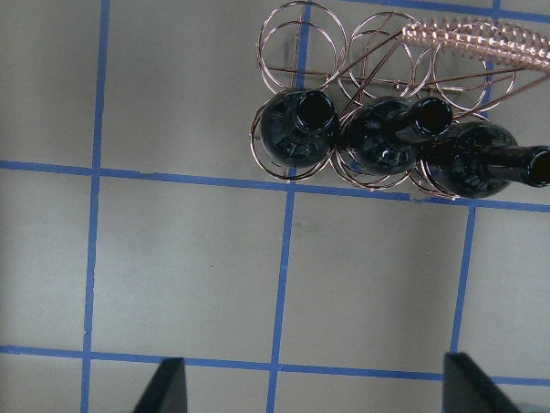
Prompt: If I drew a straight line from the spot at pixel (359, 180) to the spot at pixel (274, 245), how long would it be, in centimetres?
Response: 13.8 centimetres

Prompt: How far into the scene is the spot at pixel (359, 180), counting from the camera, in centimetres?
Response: 53.6 centimetres

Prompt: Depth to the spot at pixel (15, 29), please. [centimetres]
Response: 51.0 centimetres

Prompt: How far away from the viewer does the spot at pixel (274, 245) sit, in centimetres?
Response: 54.1 centimetres

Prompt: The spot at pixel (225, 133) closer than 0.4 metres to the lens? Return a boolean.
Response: False

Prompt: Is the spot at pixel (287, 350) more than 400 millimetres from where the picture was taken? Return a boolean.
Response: True

